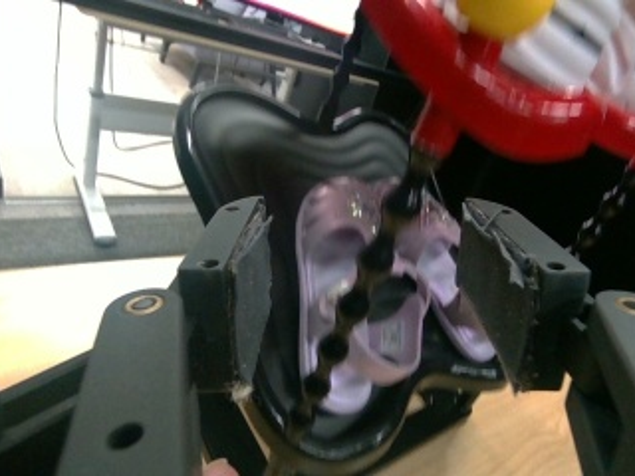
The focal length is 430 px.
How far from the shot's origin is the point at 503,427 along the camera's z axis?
0.453 m

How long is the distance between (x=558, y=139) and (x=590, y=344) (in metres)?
0.120

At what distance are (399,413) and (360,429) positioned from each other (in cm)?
3.5

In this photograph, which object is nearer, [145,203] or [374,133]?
[374,133]

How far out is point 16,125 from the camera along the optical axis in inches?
74.32

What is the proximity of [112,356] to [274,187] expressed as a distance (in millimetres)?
288

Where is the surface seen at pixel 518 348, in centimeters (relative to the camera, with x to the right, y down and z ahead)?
(3.9, 2.1, 8.1)

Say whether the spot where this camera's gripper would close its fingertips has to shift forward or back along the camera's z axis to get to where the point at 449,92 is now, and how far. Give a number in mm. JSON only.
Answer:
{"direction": "forward", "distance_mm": 41}

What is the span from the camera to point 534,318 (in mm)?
76

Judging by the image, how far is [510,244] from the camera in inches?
3.35

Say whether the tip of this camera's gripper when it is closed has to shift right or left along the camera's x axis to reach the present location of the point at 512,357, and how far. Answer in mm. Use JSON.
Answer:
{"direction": "right", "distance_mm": 29}

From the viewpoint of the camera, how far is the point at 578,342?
0.238ft

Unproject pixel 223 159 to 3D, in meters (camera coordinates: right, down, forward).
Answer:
(-0.070, -0.059, 0.327)

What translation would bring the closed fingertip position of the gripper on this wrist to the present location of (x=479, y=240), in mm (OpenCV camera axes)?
(28, 5, -10)

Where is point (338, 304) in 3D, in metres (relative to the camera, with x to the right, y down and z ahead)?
(0.010, 0.031, 0.202)

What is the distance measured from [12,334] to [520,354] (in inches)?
16.29

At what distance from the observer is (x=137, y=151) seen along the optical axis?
2.115m

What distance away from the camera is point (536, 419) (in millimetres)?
480

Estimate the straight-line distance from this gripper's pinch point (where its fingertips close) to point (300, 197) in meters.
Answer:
0.252

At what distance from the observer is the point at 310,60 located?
1.172 metres

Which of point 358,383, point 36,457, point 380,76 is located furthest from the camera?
point 380,76

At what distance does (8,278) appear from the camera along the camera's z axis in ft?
1.359

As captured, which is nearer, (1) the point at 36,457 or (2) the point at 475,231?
(1) the point at 36,457

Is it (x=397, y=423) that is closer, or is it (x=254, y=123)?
(x=397, y=423)

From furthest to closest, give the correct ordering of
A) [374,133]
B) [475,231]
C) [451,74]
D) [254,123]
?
[374,133] > [254,123] > [451,74] > [475,231]

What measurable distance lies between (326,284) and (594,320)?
0.237m

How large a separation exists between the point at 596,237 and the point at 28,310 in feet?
1.601
